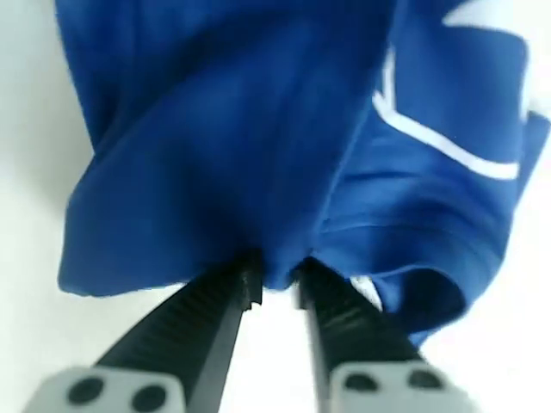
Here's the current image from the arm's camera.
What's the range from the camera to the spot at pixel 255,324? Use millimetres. About 184 mm.
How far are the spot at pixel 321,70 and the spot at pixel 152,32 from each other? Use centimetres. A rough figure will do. About 6 cm.
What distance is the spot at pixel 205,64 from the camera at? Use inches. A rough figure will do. About 5 in.
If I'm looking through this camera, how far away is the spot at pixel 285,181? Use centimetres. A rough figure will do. About 14 cm.
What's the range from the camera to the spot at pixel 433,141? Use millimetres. About 139 mm.
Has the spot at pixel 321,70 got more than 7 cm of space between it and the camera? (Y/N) Y.
